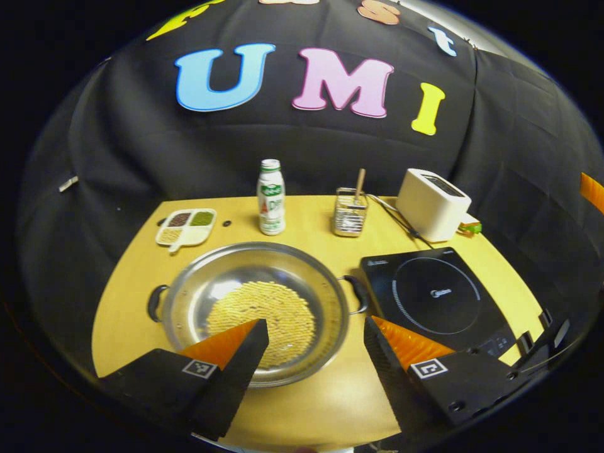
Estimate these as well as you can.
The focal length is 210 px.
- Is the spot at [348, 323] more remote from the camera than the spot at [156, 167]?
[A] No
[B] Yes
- [A]
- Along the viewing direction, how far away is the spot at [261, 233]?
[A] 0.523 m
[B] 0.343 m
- [A]
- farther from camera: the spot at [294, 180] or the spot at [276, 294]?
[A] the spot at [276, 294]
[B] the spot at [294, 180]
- [B]
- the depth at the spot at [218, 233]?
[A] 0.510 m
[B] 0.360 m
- [A]
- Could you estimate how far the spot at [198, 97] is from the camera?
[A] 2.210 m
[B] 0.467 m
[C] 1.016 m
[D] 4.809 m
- [B]
